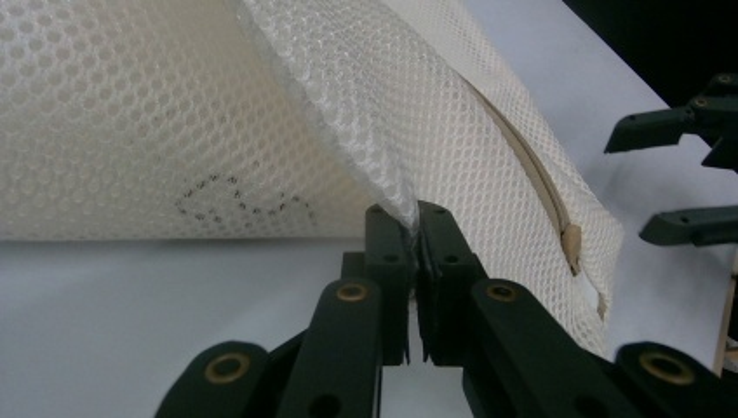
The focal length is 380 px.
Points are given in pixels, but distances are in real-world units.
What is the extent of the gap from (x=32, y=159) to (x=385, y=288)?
0.087m

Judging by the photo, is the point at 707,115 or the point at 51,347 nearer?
the point at 51,347

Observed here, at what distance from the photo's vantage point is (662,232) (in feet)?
0.583

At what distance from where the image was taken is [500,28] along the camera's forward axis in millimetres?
303

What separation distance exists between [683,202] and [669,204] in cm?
2.4

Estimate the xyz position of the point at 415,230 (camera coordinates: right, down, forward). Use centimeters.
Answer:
(1.2, 0.6, 9.8)

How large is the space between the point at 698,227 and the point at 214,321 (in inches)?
8.36

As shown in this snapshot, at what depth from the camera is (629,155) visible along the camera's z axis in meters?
0.303

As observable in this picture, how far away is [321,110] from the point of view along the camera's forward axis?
8.4 centimetres

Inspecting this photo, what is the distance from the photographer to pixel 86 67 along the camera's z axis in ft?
0.342

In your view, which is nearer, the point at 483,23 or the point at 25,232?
the point at 25,232

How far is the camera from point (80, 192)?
3.73 inches

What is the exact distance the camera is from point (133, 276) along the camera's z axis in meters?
0.121

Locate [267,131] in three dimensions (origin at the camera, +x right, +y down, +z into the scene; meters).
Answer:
(-0.031, -0.024, 0.116)

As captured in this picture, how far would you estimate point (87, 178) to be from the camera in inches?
3.71

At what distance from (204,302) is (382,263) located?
0.079m

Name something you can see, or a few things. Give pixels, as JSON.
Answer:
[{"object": "mesh bag", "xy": [261, 112]}]

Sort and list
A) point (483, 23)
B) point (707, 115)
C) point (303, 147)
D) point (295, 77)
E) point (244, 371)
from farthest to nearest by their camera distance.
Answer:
point (483, 23)
point (707, 115)
point (303, 147)
point (295, 77)
point (244, 371)
